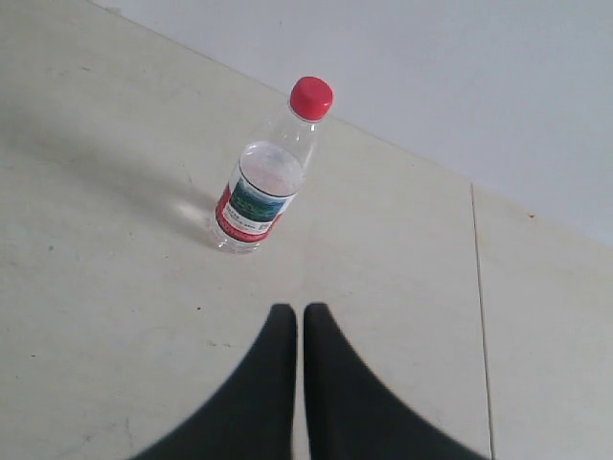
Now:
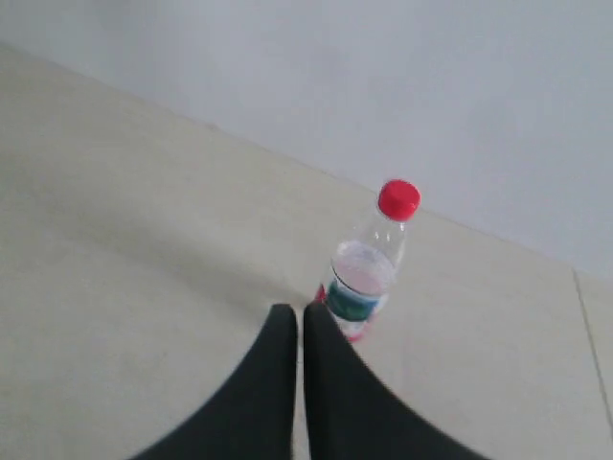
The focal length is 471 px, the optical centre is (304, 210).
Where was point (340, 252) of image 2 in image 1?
[248, 152]
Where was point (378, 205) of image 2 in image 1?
[290, 103]
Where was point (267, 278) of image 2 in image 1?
[171, 176]
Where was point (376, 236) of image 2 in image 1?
[286, 136]
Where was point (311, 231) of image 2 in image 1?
[221, 129]
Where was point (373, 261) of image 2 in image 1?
[281, 161]
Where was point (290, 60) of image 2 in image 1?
out of view
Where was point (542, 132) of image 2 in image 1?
[458, 41]
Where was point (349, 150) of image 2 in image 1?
[265, 44]
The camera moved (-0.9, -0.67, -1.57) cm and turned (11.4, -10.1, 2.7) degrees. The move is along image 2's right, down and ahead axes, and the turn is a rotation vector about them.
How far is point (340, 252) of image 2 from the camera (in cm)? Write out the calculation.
In image 1: (248, 152)
Lens distortion: small
Corrected for the turn = (248, 152) rotated by (-11.4, 10.1, -2.7) degrees = (331, 247)
Disparity in x = 331 − 340 = -9 px, too small to triangulate
Depth by eye ≈ 44.9 cm
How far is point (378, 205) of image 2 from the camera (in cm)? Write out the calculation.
In image 1: (290, 103)
Lens distortion: small
Corrected for the turn = (290, 103) rotated by (-11.4, 10.1, -2.7) degrees = (370, 197)
Disparity in x = 370 − 378 = -8 px, too small to triangulate
Depth by eye ≈ 39.0 cm
